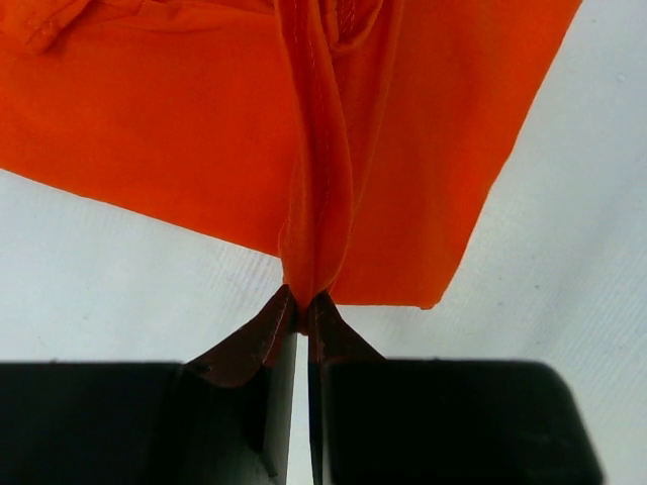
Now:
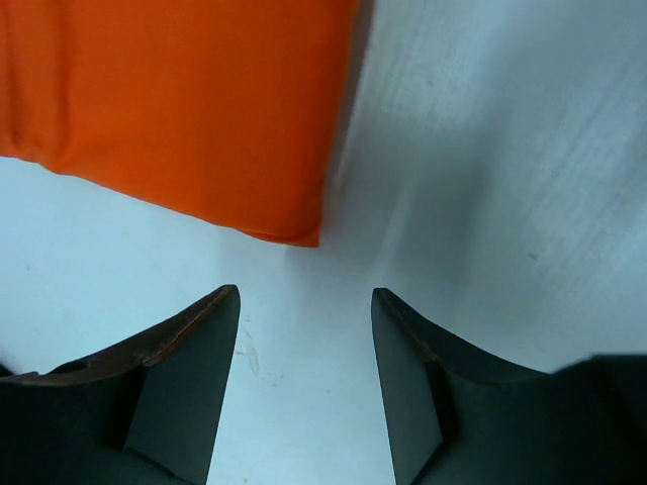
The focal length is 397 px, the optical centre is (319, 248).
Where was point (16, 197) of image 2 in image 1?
[101, 247]
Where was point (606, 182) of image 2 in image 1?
[574, 247]
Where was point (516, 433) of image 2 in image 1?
on the gripper
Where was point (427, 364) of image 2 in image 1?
on the gripper
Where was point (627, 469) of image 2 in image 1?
on the gripper
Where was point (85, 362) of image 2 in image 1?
on the gripper
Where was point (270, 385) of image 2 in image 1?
hidden
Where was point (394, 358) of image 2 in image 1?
on the gripper
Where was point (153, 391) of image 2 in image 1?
on the gripper
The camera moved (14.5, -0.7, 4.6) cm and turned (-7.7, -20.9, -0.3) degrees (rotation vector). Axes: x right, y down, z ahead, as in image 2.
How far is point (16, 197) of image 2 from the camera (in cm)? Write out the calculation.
Same point in image 1: (101, 247)
Lens distortion: small
Corrected for the turn = (101, 247) rotated by (7.7, 20.9, 0.3) degrees = (263, 195)
Parallax in x = 263 - 16 = 247 px
Pixels from centre = 263 - 319 = -56 px
Depth = (focal length * move right - pixels from centre * move ahead) / parallax = (397 * 14.5 - (-56) * 4.6) / 247 = (5756.5 - (-257.6)) / 247 = 6014.1 / 247 = 24.3 cm
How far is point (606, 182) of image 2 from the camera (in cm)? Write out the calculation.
Same point in image 1: (574, 247)
Lens distortion: small
Corrected for the turn = (574, 247) rotated by (7.7, 20.9, 0.3) degrees = (864, 183)
Parallax in x = 864 - 606 = 258 px
Pixels from centre = 864 - 319 = 545 px
Depth = (focal length * move right - pixels from centre * move ahead) / parallax = (397 * 14.5 - 545 * 4.6) / 258 = (5756.5 - 2507) / 258 = 3249.5 / 258 = 12.6 cm
